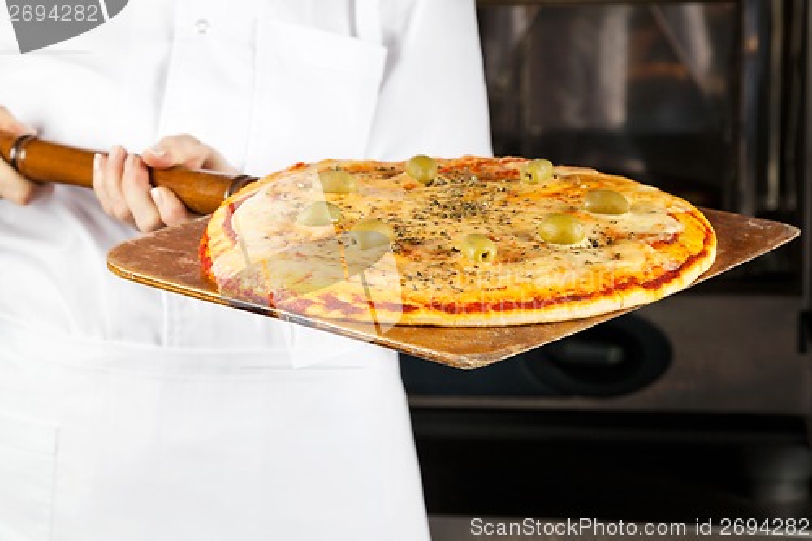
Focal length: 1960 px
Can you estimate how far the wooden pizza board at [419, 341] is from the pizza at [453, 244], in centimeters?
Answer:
approx. 13 centimeters
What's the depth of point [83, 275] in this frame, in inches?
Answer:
approx. 59 inches
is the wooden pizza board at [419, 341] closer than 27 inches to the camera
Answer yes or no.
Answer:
no
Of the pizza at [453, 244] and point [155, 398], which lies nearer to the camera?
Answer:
the pizza at [453, 244]
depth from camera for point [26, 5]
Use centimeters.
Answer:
approx. 151 centimeters
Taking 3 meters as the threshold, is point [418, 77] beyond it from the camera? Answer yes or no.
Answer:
no
